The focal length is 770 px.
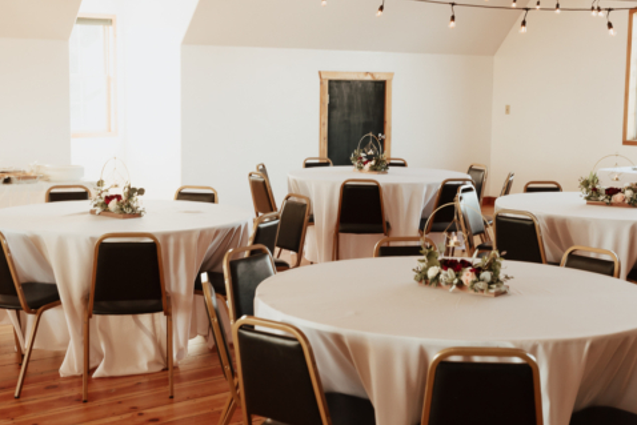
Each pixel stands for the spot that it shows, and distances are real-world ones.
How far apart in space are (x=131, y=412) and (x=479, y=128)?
30.5ft

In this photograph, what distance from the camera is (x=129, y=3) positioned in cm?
1100

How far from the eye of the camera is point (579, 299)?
10.2 ft

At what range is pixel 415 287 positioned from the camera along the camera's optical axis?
334cm

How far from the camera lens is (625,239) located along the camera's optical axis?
16.4 ft

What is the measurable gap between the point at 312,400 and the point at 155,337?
243 centimetres

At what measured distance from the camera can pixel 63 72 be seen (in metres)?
8.75

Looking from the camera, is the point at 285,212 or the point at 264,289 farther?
the point at 285,212

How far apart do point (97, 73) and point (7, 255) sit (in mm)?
7656

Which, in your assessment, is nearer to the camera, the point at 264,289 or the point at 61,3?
the point at 264,289

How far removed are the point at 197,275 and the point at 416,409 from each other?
8.20 ft

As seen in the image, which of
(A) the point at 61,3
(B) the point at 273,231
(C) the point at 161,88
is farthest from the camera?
(C) the point at 161,88

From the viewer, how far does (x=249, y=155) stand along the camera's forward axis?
10.3 meters

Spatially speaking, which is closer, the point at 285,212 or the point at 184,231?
the point at 184,231

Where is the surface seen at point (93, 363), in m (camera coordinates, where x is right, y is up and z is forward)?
(-1.34, -0.90, 4.68)

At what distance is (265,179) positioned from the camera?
708 centimetres

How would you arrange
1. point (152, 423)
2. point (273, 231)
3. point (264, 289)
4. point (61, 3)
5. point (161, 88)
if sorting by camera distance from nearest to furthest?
point (264, 289) < point (152, 423) < point (273, 231) < point (61, 3) < point (161, 88)

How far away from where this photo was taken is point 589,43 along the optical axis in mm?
10797

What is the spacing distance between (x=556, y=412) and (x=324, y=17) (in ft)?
27.1

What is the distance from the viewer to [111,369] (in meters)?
4.63

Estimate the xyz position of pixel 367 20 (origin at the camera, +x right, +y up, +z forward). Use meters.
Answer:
(0.66, 2.61, 10.46)

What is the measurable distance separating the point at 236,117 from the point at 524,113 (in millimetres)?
4616

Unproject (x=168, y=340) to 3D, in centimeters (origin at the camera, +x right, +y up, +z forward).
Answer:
(-85, -72, 441)
